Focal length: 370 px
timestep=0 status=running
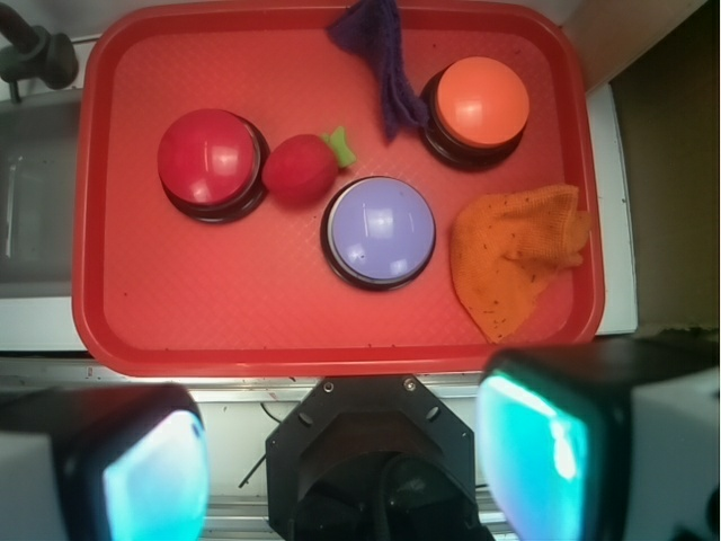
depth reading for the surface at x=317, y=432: 266 millimetres
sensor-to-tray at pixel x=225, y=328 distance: 299 millimetres
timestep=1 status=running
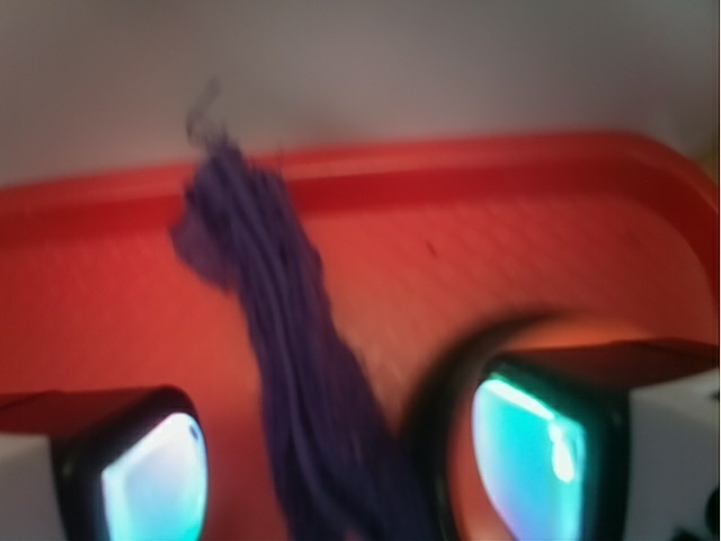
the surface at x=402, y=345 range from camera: 131 millimetres
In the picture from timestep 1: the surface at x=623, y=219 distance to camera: 145 millimetres
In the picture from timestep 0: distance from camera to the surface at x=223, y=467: 294 millimetres
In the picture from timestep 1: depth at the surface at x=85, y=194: 141 millimetres
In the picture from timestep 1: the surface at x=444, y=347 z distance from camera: 130 millimetres
